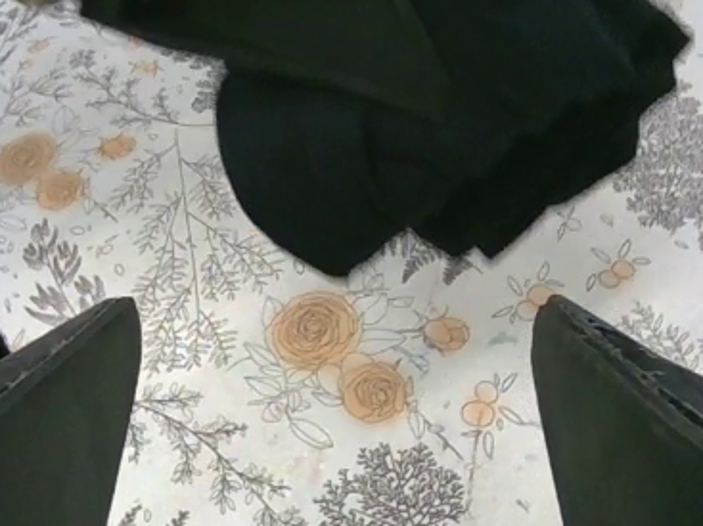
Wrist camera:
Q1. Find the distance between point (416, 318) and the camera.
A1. It's 35.8 centimetres away.

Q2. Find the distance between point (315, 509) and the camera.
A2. It's 31.5 centimetres away.

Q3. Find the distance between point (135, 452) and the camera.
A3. It's 34.2 centimetres away.

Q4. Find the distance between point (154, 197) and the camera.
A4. It's 42.7 centimetres away.

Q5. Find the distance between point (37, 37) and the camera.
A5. It's 53.7 centimetres away.

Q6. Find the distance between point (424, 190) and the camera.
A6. It's 19.9 centimetres away.

